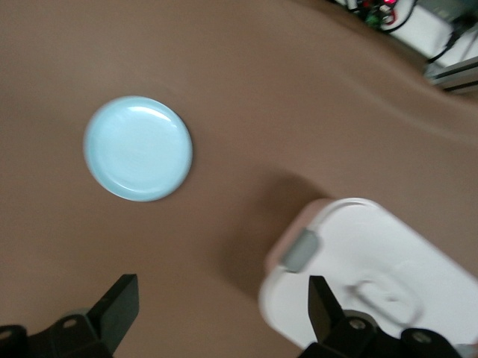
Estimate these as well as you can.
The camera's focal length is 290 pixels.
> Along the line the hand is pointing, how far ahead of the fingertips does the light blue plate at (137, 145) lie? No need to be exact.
15in.
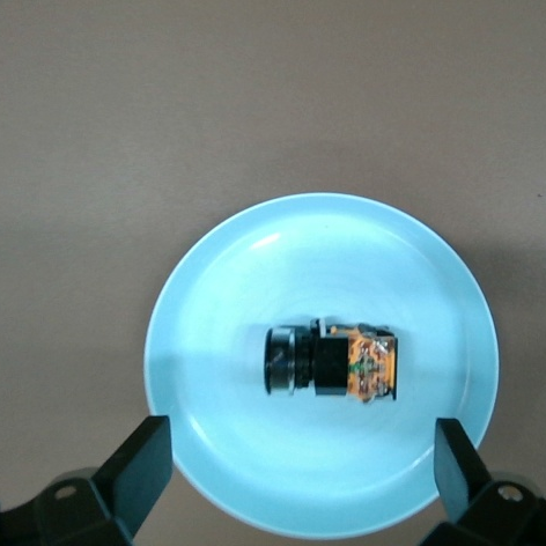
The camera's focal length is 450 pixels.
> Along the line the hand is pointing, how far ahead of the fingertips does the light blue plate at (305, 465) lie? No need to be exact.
3in.
